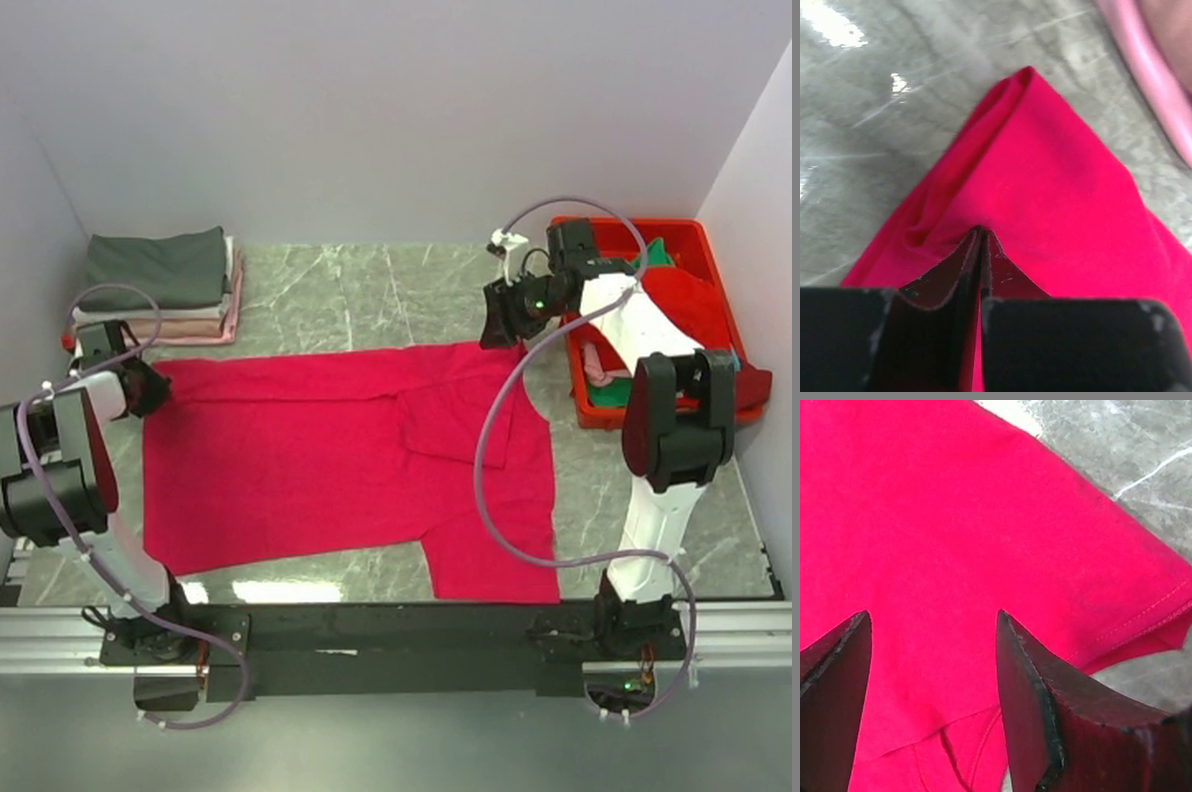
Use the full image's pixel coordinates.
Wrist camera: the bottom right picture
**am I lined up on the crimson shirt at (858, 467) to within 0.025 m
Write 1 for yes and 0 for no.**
0

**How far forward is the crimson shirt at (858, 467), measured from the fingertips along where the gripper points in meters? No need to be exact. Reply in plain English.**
0.12 m in the pointing direction.

